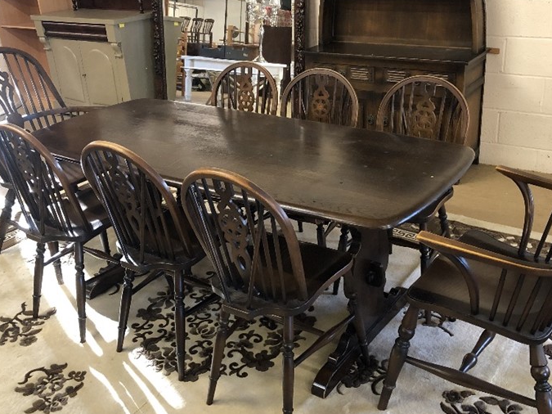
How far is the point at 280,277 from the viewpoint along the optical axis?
5.09ft

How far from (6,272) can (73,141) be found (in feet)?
2.69

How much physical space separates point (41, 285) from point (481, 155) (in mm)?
2818

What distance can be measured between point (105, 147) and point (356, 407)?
45.0 inches

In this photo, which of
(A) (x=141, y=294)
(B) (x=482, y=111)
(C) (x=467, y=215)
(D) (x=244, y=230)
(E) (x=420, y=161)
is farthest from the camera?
(B) (x=482, y=111)

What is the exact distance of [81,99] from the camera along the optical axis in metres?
4.98

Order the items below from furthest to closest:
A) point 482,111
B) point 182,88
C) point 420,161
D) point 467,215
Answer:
point 182,88 → point 482,111 → point 467,215 → point 420,161

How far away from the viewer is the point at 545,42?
10.7ft

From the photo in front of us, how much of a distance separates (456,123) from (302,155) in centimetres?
78

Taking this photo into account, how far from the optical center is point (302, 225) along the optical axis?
10.1ft

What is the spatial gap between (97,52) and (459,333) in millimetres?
3799

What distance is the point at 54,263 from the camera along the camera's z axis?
2655 millimetres

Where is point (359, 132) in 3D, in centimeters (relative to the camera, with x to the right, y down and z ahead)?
(35, -31, 230)

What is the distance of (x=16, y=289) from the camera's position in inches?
103

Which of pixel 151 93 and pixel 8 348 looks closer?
pixel 8 348

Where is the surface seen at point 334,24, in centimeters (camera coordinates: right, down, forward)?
(42, -128, 388)

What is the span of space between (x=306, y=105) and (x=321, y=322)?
44.7 inches

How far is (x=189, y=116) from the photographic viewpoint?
2.65 m

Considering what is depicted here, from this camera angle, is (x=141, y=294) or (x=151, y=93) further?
(x=151, y=93)

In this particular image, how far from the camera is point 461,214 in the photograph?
3.08 meters

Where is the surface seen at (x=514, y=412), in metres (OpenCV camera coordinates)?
(0.76, 0.66, 1.76)

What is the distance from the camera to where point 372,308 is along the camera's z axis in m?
2.05

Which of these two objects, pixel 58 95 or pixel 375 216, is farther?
pixel 58 95
